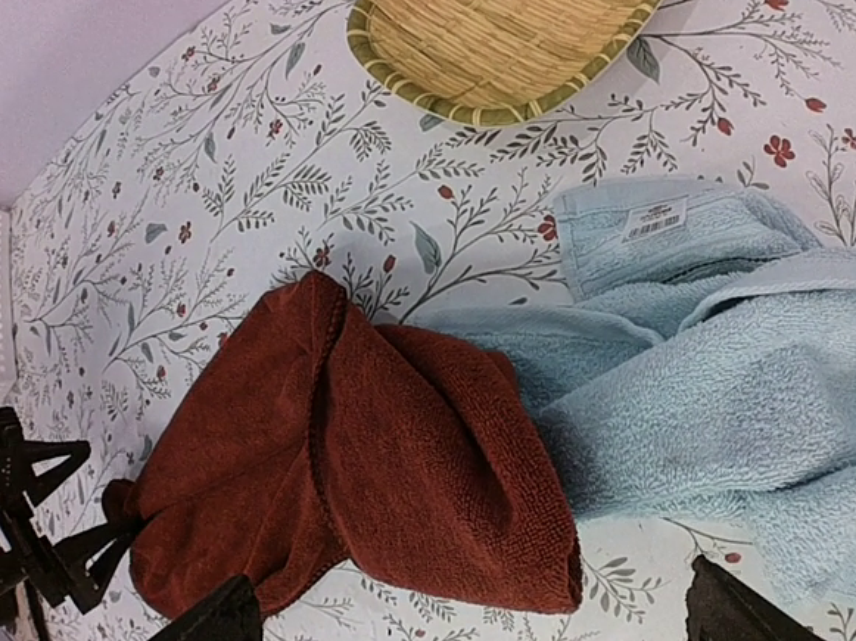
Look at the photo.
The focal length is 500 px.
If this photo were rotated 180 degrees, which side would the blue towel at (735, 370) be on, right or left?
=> left
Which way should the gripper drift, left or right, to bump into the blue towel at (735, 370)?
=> right
